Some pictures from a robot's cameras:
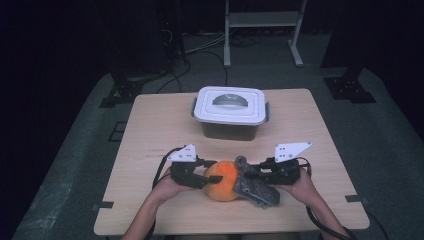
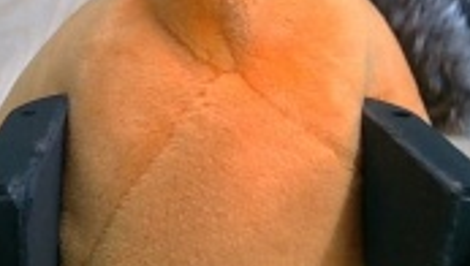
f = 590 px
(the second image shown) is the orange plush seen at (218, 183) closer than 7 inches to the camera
Yes
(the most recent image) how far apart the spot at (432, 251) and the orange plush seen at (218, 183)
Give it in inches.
Best guess: 1.1 inches.
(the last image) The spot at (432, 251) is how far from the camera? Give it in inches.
The camera is 2.9 inches from the spot at (432, 251).
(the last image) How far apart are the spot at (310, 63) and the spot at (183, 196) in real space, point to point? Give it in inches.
About 1.1 inches.
